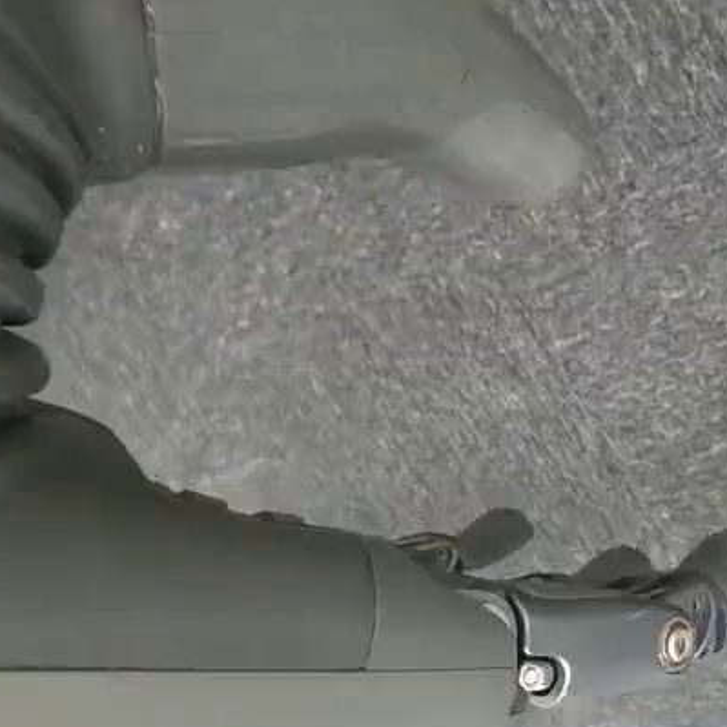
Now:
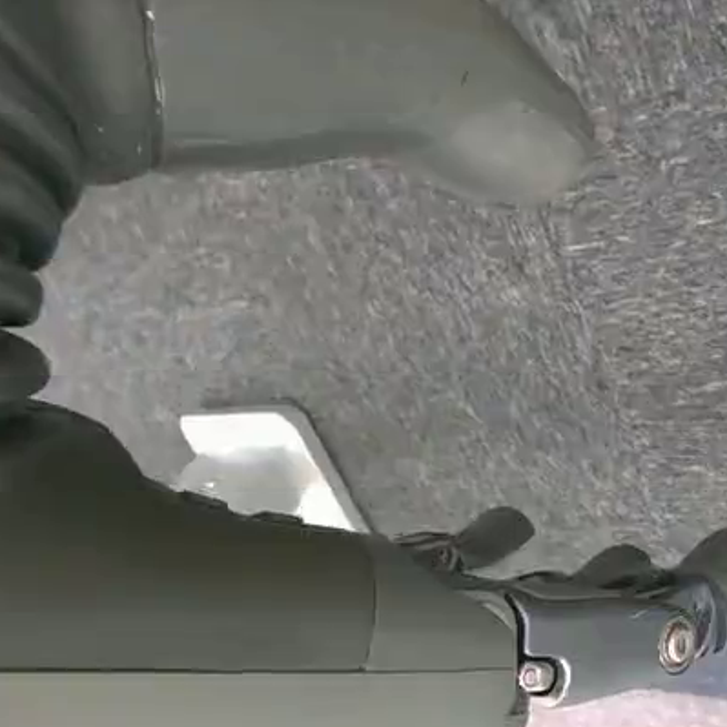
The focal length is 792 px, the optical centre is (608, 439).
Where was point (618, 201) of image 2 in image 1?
[594, 292]
